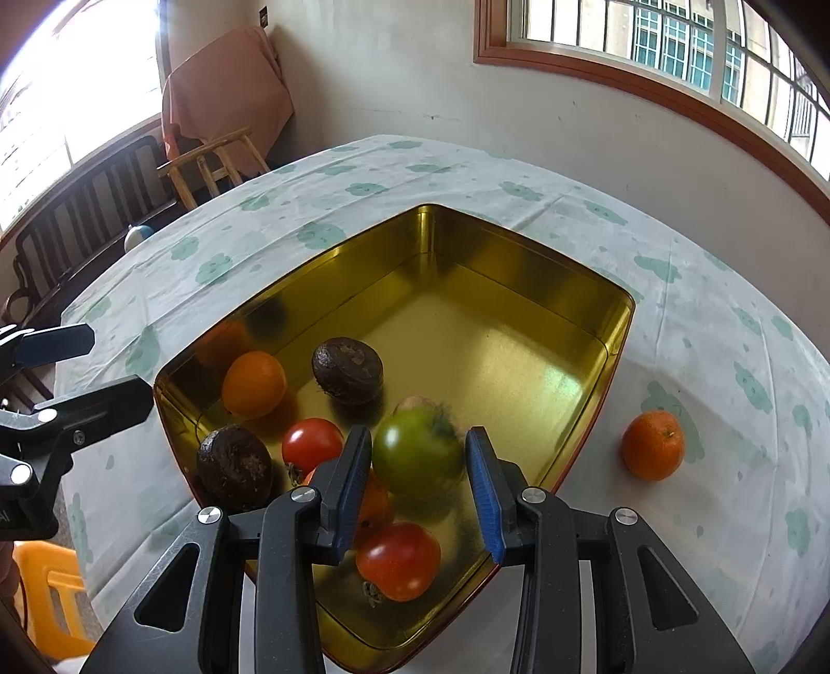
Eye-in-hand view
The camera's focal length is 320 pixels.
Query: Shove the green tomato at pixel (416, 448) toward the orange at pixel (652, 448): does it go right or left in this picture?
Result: right
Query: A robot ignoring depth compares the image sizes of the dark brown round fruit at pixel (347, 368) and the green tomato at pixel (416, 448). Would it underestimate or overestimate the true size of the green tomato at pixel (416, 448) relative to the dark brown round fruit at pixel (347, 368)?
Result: overestimate
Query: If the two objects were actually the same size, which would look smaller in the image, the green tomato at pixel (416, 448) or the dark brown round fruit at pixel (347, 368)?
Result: the dark brown round fruit
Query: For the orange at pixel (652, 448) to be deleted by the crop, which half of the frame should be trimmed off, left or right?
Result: right
